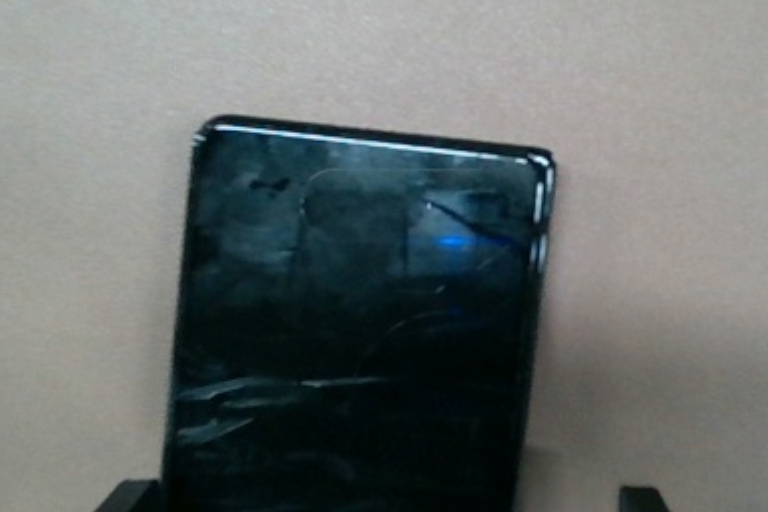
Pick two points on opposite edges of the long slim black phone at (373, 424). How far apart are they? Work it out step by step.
Real span ≈ 6.9 cm
Opposite edges: (170, 405), (523, 439)
Span in pixels = sqrt((523 - 170)^2 + (439 - 405)^2) = 355 px
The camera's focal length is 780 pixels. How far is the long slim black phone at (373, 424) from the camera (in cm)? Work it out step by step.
Distance from the camera = focal length * real span / span in pixels = 780 * 6.9 / 355 = 15.2 cm
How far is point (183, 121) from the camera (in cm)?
16.2
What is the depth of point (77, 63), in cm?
16.2
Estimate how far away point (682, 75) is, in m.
0.159
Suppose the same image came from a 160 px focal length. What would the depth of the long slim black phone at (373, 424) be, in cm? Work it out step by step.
Distance from the camera = focal length * real span / span in pixels = 160 * 6.9 / 355 = 3.1 cm
